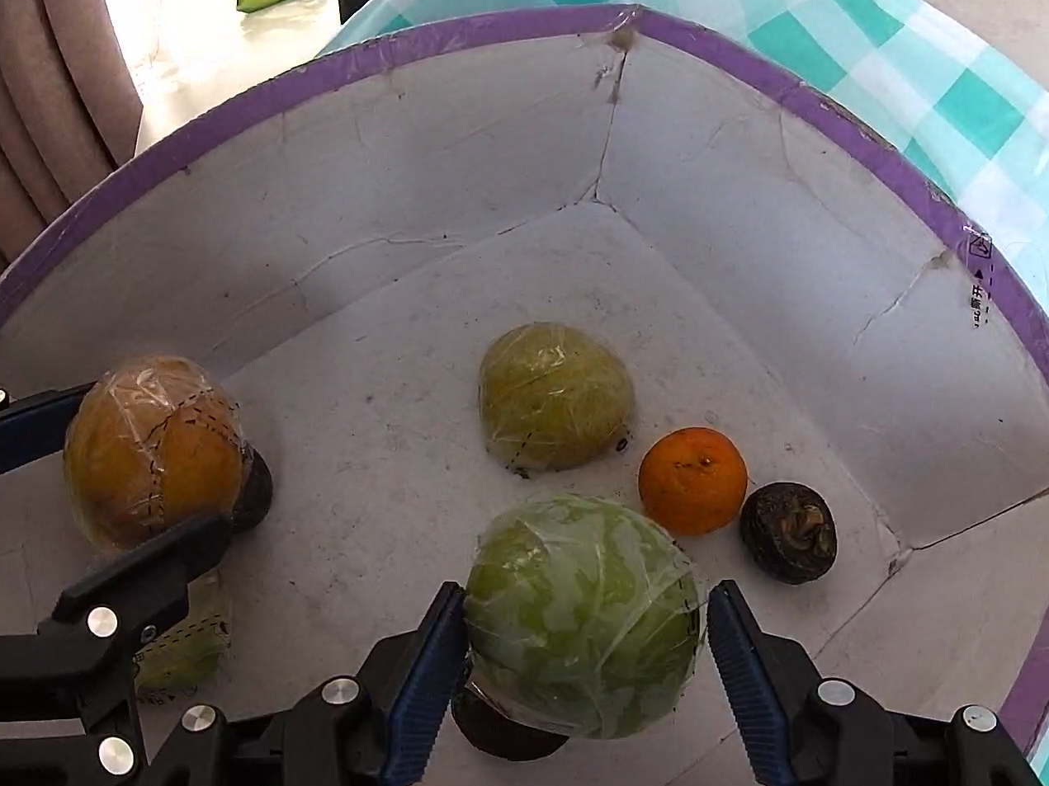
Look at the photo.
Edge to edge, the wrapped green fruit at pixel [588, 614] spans 53 millimetres.
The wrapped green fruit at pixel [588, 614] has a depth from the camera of 97 millimetres.
